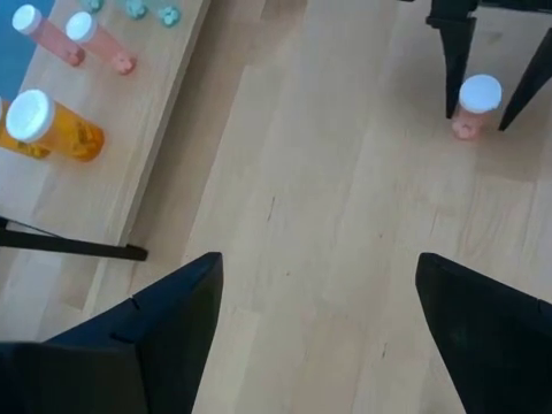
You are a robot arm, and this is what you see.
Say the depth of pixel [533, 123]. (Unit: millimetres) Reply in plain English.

Measured from the camera, pixel [533, 123] is 295 mm away.

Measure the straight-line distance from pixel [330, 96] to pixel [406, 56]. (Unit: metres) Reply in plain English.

From pixel [330, 96] to pixel [406, 56] it is 0.077 m.

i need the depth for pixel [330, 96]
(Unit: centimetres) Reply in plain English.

Pixel [330, 96] appears at a camera distance of 35.5 cm.

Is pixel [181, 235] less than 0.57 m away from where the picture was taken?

Yes.

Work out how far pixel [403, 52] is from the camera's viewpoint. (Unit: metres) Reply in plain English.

From the viewpoint of this photo, pixel [403, 52] is 0.343 m away.

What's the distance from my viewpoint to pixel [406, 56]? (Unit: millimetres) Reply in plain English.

From where the picture was taken, pixel [406, 56] is about 341 mm away.

